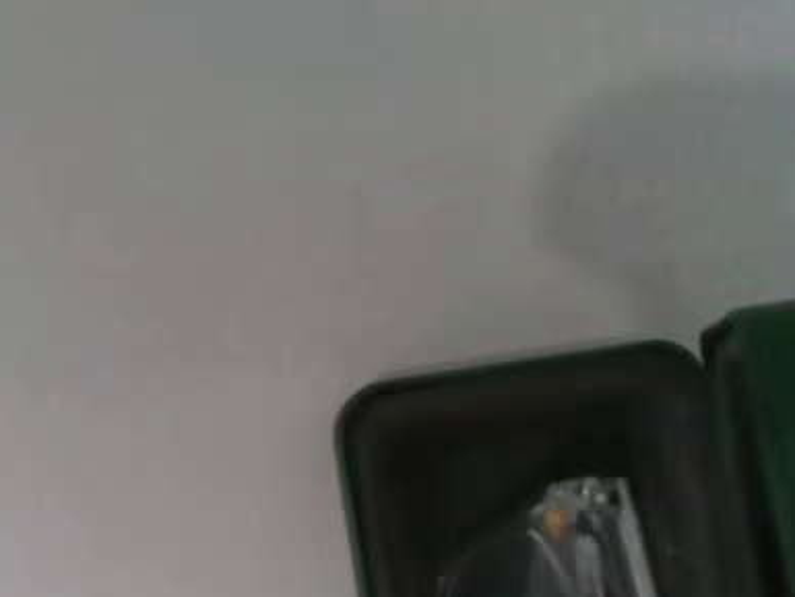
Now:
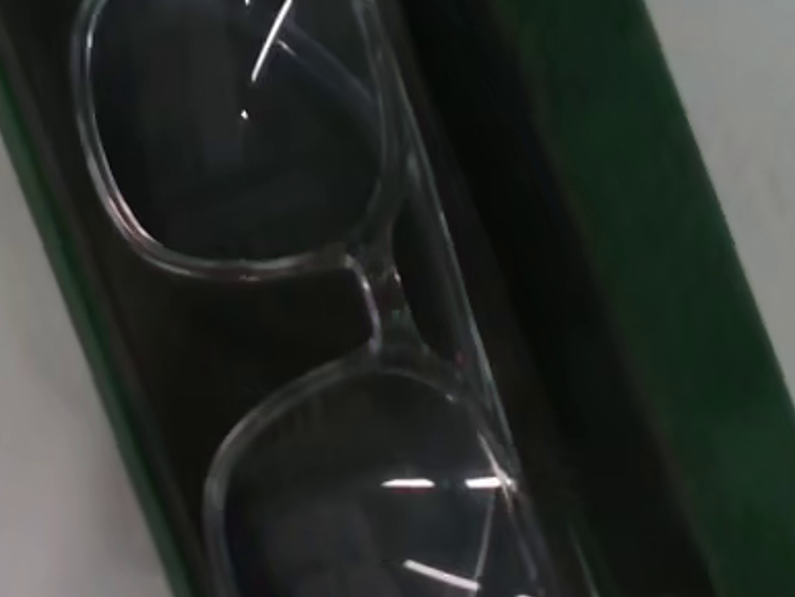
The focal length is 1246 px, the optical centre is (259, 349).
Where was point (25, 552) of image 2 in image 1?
out of view
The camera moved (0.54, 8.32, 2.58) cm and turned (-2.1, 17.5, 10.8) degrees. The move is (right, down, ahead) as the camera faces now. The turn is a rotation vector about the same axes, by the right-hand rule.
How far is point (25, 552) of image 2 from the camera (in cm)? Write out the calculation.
In image 1: out of view, so can't triangulate
Depth ≈ 20.0 cm
